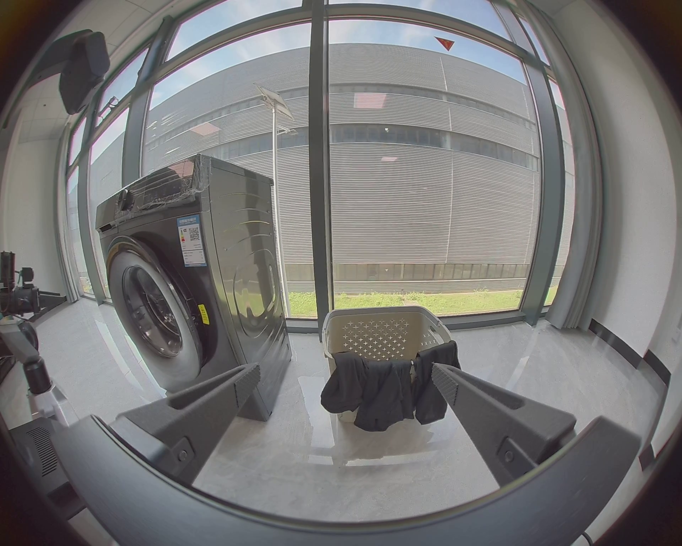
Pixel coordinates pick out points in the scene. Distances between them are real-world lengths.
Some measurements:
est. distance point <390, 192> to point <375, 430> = 97.5cm
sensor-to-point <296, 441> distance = 47.2cm
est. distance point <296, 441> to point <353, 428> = 19.9cm
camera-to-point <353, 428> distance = 52.1cm
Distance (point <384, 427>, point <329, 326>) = 37.5cm
